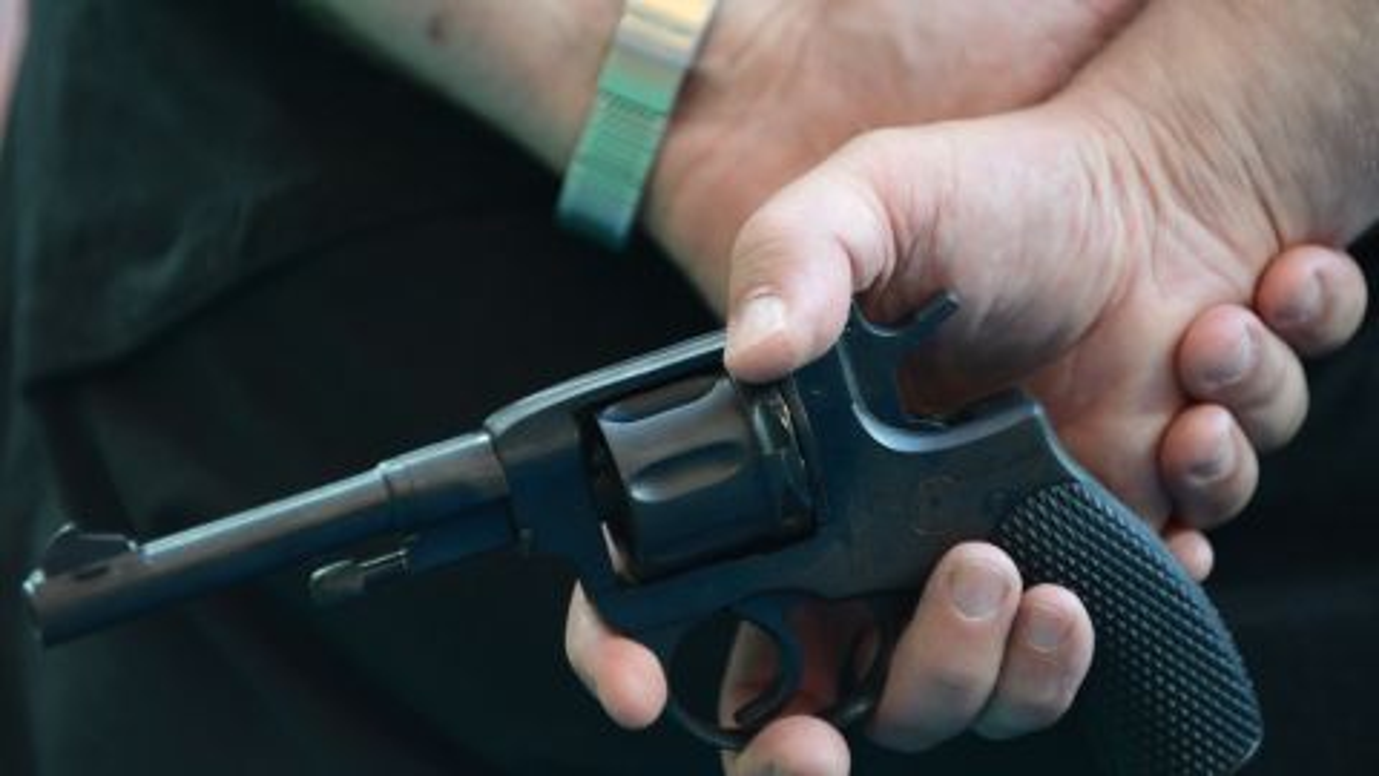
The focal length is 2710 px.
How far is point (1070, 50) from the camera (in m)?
0.62
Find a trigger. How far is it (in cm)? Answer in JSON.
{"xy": [782, 665], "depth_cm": 56.9}
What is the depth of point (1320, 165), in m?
0.60
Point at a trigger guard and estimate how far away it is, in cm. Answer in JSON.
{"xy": [791, 679], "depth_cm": 56.9}
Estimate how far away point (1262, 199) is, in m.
0.60
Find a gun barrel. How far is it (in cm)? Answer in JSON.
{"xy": [265, 536], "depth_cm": 51.9}
